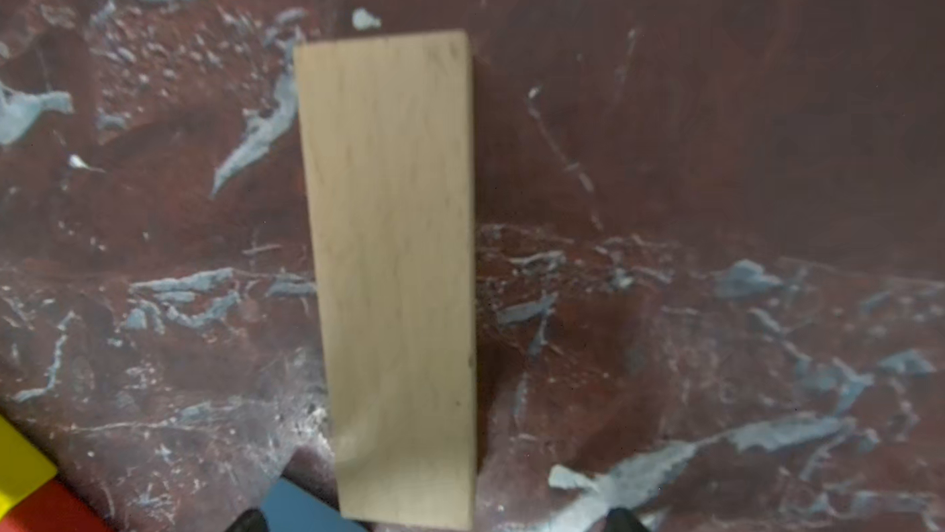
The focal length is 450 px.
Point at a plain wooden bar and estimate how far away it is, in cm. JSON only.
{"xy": [386, 91], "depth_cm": 7.5}
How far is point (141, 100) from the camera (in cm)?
9.9
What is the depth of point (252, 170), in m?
0.098
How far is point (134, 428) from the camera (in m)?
0.124
